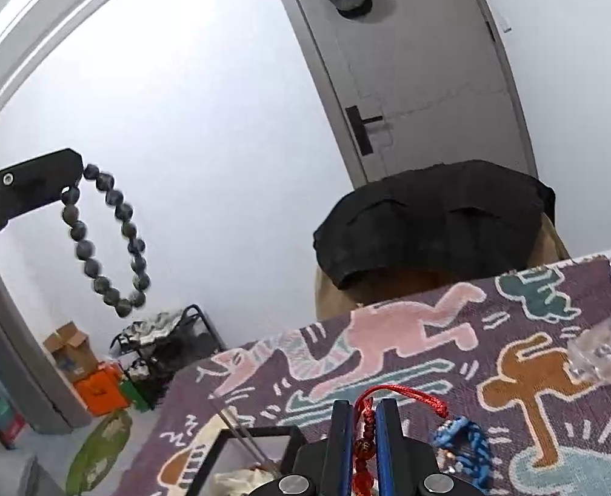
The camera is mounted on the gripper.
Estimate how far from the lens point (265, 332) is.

2.07 m

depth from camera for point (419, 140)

1.63 m

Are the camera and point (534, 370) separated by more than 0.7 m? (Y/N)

N

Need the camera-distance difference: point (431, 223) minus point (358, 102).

-0.91 m

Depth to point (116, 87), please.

1.74 m

